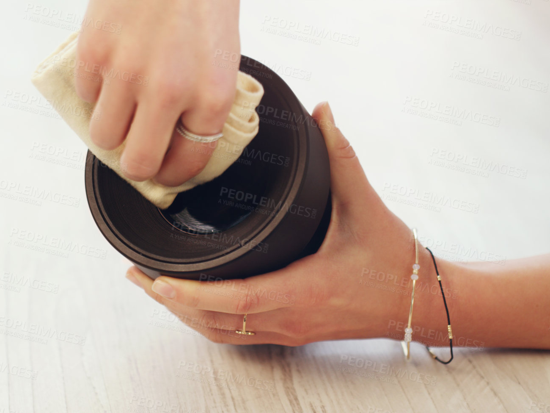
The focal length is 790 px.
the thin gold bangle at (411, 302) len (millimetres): 65
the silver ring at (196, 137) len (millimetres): 17
